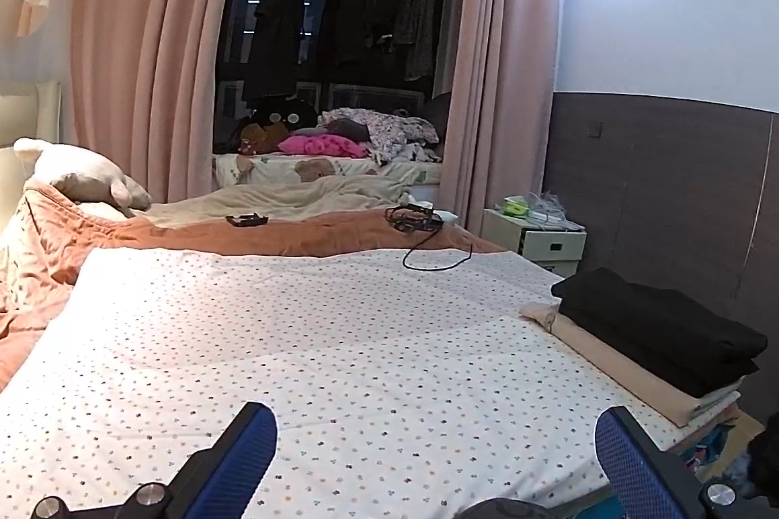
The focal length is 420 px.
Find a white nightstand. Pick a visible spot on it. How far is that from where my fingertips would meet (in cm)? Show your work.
Where the fingertips would meet: at (430, 402), depth ≈ 13.1 cm
White nightstand: at (556, 252), depth ≈ 181.9 cm
Forward = object depth − fingertip depth = 181.9 − 13.1 = 168.8 cm
Right of the fingertips ≈ 56.7 cm
Down from the fingertips ≈ -22.7 cm
Straight-line distance = √(forward² + right² + down²) = √(168.8² + 56.7² + (-22.7)²) = 179.5 cm
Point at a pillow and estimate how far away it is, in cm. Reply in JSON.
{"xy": [104, 184], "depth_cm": 95.3}
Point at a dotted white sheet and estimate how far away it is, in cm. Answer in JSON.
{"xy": [410, 391], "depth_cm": 54.9}
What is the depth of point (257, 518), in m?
0.315
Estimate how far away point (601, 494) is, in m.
0.442
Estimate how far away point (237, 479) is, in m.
0.086
